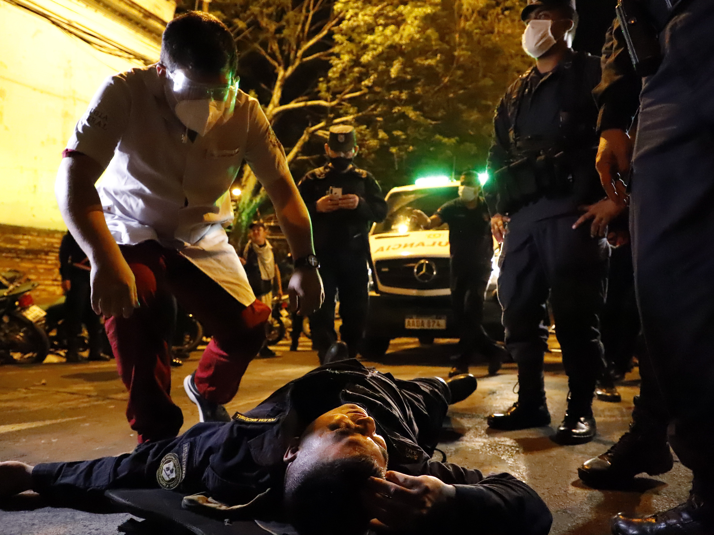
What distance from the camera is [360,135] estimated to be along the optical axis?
1446 centimetres

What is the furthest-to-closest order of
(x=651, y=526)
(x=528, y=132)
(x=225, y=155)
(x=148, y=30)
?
(x=148, y=30)
(x=528, y=132)
(x=225, y=155)
(x=651, y=526)

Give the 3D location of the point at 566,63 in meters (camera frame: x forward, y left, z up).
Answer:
(3.27, -1.14, 1.12)

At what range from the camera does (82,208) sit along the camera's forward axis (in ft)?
6.85

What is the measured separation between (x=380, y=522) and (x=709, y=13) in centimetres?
147

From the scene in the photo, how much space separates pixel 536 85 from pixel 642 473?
206 cm

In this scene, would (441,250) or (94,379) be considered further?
(441,250)

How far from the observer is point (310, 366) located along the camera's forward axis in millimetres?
6799

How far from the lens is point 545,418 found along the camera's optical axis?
3.46 meters

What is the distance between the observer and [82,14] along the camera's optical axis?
35.1 feet

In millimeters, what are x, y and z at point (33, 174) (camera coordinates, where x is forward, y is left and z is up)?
(10136, 5529, 1595)

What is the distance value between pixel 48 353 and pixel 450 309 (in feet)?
15.8

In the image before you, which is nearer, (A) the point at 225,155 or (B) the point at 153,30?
(A) the point at 225,155

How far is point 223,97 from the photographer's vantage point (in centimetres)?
237

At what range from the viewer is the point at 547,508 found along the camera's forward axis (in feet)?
5.97

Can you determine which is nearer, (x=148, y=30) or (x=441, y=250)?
(x=441, y=250)

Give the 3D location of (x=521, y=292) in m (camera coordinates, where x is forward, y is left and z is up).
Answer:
(3.32, -0.92, -0.14)

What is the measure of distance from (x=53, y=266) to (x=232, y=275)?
9.59 metres

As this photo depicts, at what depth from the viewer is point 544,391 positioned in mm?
3444

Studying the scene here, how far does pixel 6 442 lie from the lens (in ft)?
9.84

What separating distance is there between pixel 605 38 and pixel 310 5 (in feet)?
43.7

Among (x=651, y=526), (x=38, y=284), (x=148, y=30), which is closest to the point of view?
(x=651, y=526)

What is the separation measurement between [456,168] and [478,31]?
11.3ft
